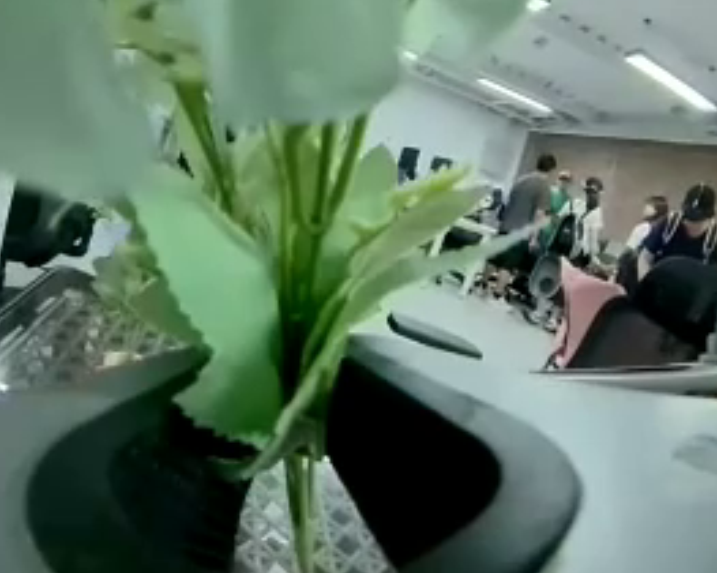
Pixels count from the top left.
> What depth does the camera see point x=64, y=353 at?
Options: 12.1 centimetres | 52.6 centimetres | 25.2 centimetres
52.6 centimetres
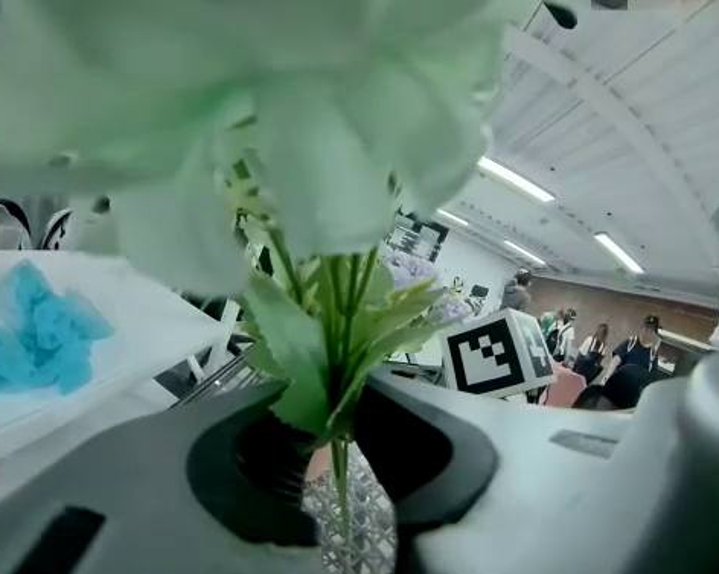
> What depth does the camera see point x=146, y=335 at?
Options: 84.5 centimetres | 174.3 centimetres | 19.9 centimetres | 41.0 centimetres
41.0 centimetres
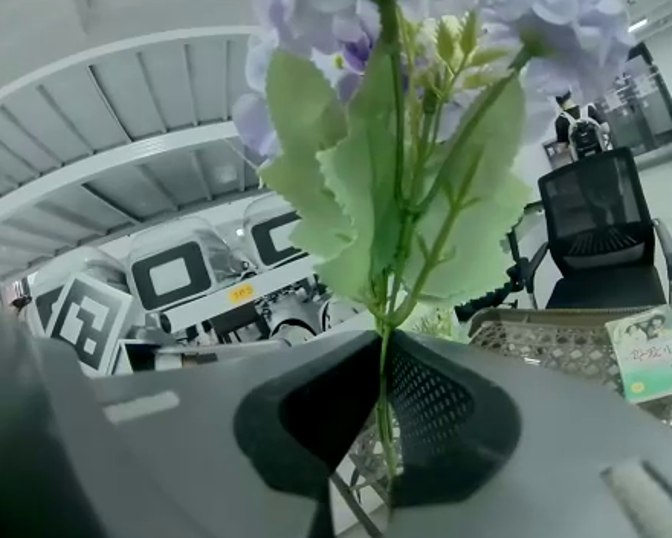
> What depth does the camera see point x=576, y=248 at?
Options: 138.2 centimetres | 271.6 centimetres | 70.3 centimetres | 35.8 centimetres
70.3 centimetres
